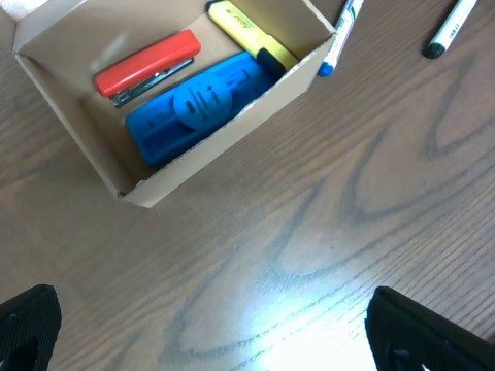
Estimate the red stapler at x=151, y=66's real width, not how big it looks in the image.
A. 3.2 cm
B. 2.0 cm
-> A
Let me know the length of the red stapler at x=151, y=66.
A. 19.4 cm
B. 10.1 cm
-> B
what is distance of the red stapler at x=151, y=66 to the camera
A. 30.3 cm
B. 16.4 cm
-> A
